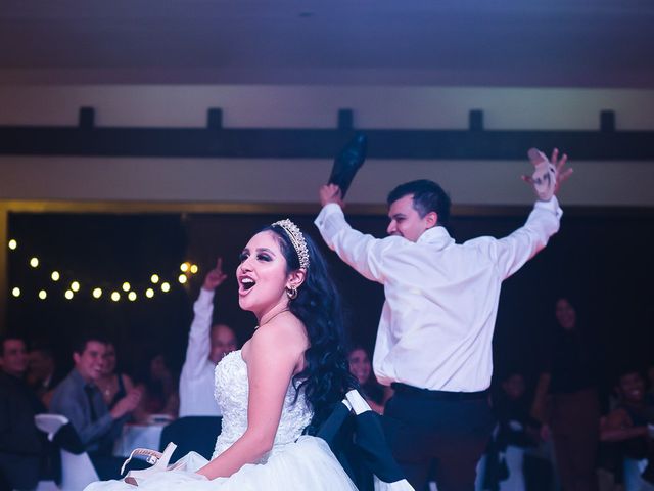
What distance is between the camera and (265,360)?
8.09 feet

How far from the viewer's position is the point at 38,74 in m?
6.45

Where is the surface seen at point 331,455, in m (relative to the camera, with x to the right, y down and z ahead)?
(0.01, 0.55, 2.51)

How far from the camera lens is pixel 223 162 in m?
6.94

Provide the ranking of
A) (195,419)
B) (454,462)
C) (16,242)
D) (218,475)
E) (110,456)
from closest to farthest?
(218,475)
(454,462)
(195,419)
(110,456)
(16,242)

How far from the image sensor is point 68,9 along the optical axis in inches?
199

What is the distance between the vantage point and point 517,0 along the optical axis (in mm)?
4797

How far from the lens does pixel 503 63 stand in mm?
6035

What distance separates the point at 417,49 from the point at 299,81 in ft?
3.16

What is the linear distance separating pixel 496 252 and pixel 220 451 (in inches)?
63.1

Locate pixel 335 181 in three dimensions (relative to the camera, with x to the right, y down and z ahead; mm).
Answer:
(37, -272, 4109)

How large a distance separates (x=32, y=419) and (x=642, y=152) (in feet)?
14.6

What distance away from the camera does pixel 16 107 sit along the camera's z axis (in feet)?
23.1

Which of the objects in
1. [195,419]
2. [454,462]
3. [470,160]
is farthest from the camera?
[470,160]

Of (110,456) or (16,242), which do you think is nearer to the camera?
(110,456)

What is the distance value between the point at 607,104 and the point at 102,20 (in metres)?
3.71

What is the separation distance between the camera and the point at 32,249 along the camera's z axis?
8.27 m

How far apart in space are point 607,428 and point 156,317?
12.7 ft

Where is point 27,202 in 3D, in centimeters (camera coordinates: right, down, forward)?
(-221, -32, 712)

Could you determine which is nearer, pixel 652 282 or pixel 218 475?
pixel 218 475

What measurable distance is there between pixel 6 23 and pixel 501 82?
10.1 feet

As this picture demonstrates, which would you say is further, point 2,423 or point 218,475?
point 2,423

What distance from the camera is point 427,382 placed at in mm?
3529
